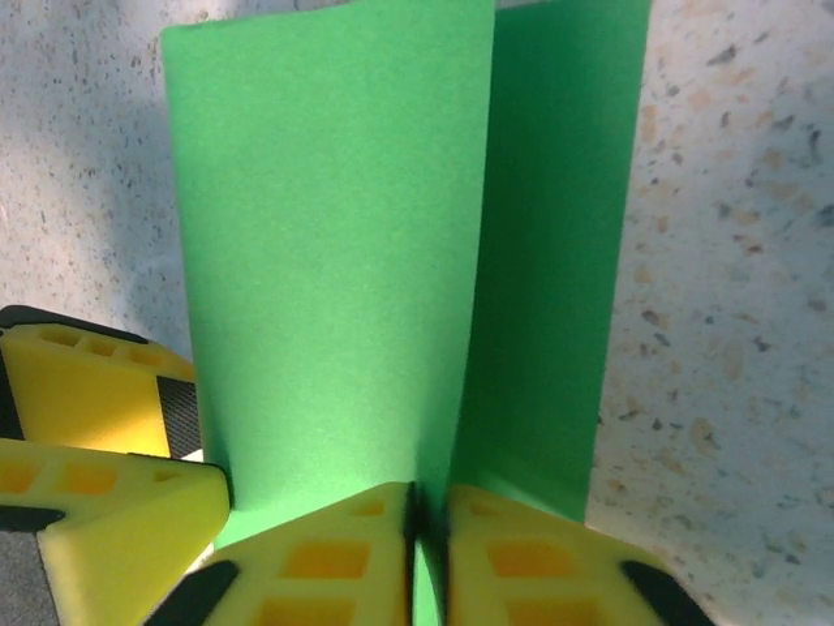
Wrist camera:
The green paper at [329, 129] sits 9.3 centimeters from the camera.
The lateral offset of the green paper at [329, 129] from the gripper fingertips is 1.8 centimeters to the left.
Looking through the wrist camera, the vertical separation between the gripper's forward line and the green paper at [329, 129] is 6.2 centimeters up.
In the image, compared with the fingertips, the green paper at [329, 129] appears higher.
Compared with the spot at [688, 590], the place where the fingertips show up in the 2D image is higher.
